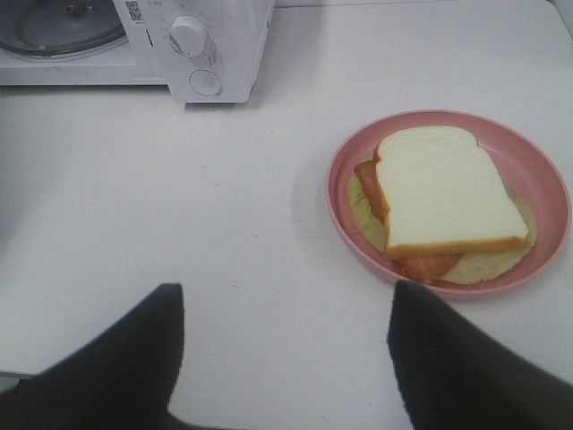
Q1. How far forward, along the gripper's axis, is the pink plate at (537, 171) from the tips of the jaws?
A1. ~29.3 centimeters.

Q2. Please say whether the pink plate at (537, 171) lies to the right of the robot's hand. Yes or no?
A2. Yes.

